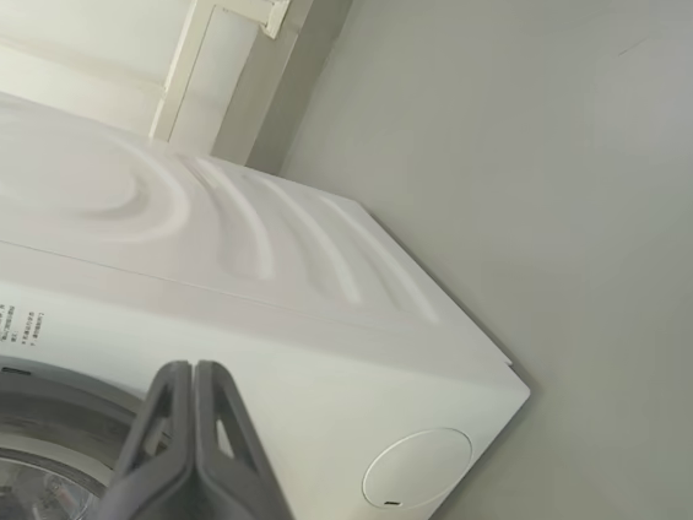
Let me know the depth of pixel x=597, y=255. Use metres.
approximately 0.615 metres
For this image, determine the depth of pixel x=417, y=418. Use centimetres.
approximately 56.1 centimetres
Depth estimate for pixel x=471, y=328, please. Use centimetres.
approximately 68.0 centimetres
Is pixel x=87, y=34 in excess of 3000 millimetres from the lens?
no
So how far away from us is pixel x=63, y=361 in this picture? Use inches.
approximately 15.8 inches
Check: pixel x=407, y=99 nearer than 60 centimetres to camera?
no
